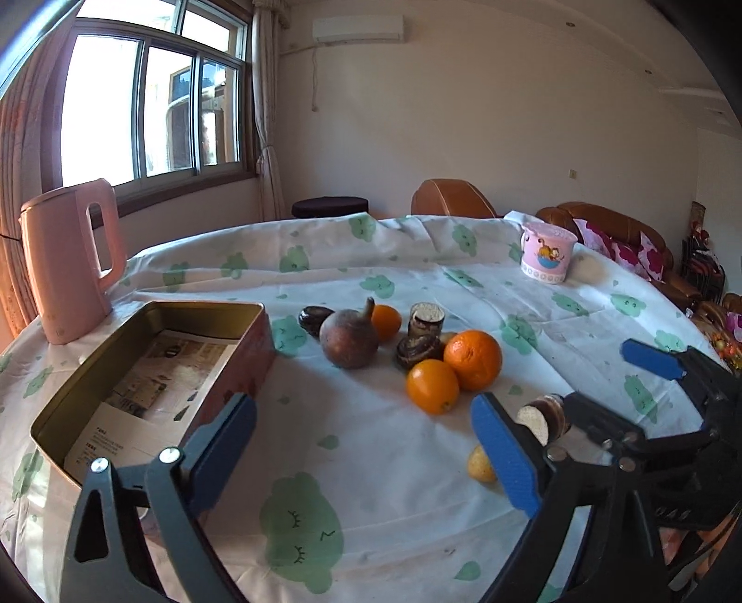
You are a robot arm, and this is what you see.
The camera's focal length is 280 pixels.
Between the purple-brown fruit and the dark stool, the one that comes first in depth is the purple-brown fruit.
Width-wise, the purple-brown fruit comes in at 45 mm.
